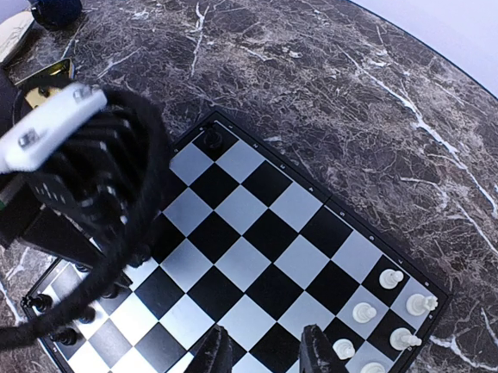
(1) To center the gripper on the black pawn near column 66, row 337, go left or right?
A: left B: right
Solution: A: left
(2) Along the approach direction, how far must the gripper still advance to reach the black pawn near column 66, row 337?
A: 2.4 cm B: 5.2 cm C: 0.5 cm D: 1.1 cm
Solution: B: 5.2 cm
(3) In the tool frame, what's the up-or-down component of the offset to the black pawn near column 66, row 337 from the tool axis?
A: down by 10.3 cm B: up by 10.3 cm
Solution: A: down by 10.3 cm
